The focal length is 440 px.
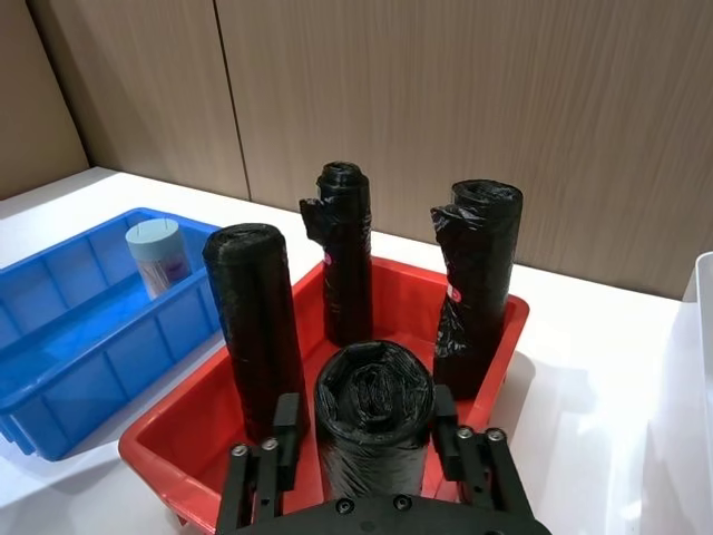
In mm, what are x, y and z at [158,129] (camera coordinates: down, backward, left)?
(-220, -693, 311)

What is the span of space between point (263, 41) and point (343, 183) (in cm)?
31.0

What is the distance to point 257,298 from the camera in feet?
0.792

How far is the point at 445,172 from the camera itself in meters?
0.492

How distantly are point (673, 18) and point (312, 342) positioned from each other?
1.265 feet

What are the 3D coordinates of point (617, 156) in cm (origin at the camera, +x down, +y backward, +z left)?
(-10.2, -40.0, -24.2)

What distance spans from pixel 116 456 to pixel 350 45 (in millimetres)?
443

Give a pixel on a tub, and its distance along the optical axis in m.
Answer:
(155, 255), 0.411 m

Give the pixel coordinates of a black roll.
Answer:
(374,415)

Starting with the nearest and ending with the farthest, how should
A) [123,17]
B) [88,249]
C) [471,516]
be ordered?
[471,516]
[88,249]
[123,17]

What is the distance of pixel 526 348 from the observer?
392 mm

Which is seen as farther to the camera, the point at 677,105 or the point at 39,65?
the point at 39,65

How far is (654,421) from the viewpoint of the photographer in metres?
0.303

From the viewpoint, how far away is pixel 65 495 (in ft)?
0.958

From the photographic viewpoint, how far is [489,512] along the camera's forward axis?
0.351 feet

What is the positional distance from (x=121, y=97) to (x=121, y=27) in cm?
11.1

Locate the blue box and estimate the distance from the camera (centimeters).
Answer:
(68,334), 42.1 centimeters

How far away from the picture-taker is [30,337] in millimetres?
415

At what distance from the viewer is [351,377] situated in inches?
6.16

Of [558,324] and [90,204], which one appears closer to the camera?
[558,324]
